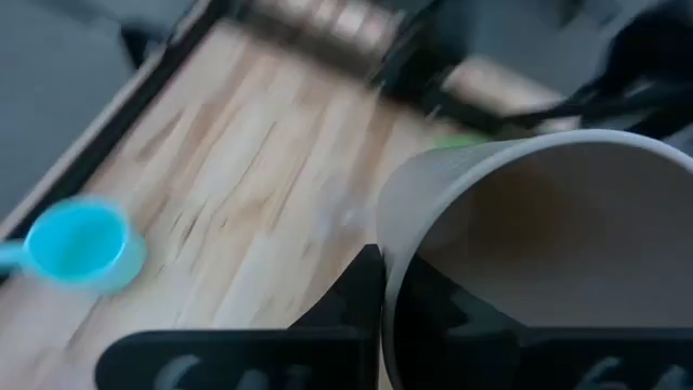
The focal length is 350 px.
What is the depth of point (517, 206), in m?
0.149
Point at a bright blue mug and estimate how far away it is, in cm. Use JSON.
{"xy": [82, 248], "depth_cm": 38.2}
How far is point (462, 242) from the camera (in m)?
0.169
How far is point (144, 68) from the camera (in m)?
0.531
